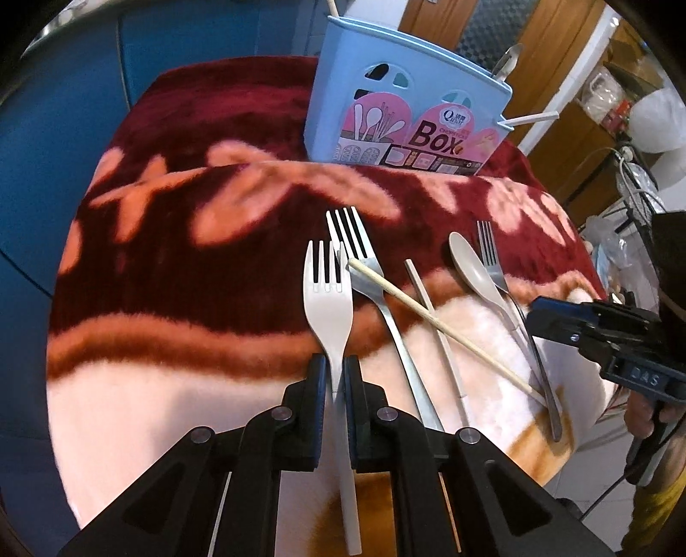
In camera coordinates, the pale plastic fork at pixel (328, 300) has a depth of fourteen centimetres.
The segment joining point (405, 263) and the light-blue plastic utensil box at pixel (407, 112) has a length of eleven centimetres.
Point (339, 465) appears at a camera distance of ten centimetres.
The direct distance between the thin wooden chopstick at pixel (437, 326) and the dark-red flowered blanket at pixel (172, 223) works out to seventeen centimetres.
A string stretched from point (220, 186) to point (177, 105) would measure seventeen centimetres.
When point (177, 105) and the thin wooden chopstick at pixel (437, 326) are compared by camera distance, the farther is point (177, 105).
